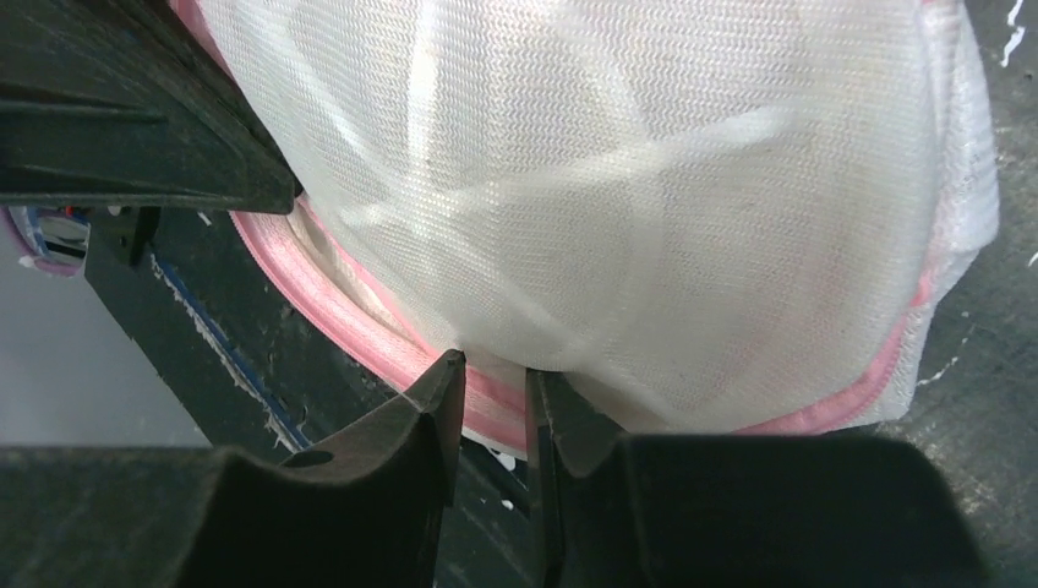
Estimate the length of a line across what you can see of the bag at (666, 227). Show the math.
Actual size: about 18.6 cm
Edge pixels: (239, 227), (995, 227)
Size in the image = 995 - 239 = 756 px
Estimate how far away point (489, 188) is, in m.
0.109
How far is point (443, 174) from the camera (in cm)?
11.0
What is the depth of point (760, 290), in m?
0.103
